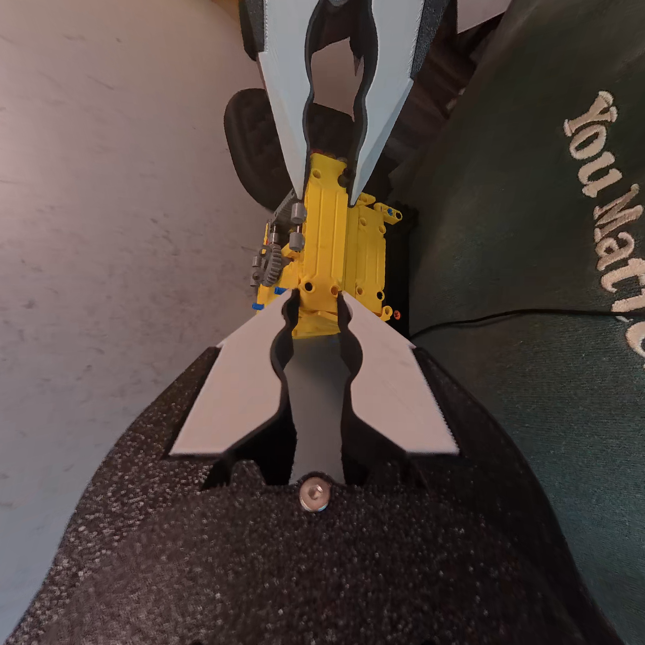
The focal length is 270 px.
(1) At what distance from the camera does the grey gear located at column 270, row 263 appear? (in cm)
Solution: 17.0 cm.
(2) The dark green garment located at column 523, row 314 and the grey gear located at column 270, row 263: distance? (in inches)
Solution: 5.7 in.
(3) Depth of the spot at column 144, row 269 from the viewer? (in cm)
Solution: 18.8 cm.
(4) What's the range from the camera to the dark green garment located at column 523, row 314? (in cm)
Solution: 14.3 cm.
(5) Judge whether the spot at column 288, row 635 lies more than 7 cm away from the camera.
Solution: No.
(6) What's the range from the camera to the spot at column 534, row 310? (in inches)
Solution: 5.4 in.
